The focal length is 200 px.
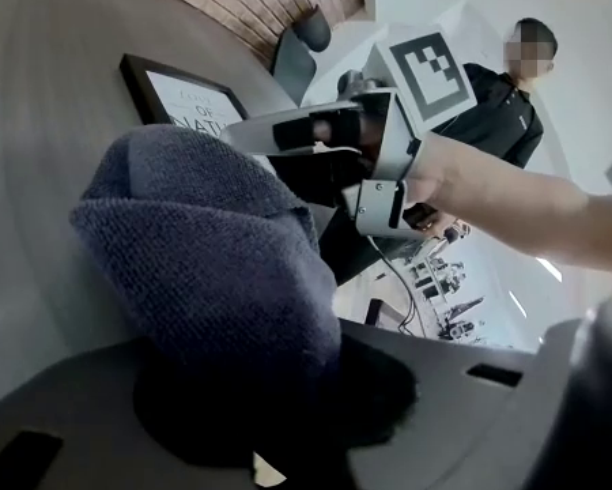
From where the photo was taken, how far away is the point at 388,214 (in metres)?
0.161

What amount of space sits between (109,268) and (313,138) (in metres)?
0.131

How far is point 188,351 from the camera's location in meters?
0.067

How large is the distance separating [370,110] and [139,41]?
27.4 centimetres

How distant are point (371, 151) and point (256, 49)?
1094mm

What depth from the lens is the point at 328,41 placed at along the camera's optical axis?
0.839 m

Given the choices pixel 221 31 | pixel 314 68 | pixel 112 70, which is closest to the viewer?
pixel 112 70

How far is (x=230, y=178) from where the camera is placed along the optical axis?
7.8 cm

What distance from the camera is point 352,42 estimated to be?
93.8 cm

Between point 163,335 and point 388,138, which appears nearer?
point 163,335

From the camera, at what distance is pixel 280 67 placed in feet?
2.365

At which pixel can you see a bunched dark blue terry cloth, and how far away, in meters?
(211, 249), 0.067 meters

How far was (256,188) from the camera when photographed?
0.082m

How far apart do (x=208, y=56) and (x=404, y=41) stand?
35.5 cm

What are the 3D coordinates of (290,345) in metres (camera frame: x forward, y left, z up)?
(0.077, 0.005, -0.039)

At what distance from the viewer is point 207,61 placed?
0.233m

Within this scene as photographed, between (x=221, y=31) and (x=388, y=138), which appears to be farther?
(x=221, y=31)

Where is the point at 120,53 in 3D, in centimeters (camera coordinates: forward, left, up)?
(9.3, 16.9, 17.9)
